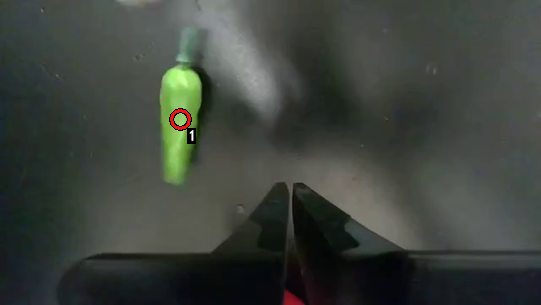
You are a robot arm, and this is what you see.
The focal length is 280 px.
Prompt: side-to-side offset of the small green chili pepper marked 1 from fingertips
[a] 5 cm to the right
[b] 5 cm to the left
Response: b

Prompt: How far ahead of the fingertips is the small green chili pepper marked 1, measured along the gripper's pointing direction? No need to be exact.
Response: 2 cm.

